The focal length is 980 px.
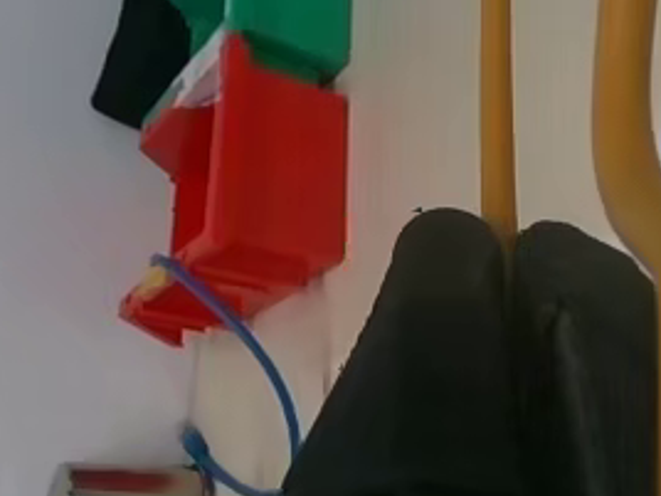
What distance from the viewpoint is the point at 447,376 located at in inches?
2.58

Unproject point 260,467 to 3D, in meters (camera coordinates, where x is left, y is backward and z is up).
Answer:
(0.039, -0.565, -0.124)

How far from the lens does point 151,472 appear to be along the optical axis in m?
0.616

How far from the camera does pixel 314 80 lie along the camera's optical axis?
0.582 meters

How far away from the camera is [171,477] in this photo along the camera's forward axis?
2.017ft

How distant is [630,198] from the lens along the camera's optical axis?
6.2cm

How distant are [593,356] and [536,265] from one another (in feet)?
0.041

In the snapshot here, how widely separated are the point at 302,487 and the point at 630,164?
3.0 cm

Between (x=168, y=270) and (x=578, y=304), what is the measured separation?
1.501ft

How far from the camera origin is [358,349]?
2.85 inches

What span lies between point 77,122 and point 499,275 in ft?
2.135

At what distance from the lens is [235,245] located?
49.5 cm

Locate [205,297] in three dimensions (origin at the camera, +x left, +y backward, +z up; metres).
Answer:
(0.062, -0.501, -0.024)

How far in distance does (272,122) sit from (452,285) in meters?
0.469

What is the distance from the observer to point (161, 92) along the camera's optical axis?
0.709 m

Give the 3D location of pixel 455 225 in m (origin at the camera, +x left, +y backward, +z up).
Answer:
(-0.011, -0.086, 0.002)

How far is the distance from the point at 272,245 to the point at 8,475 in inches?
9.16

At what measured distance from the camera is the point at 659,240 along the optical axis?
0.197 feet
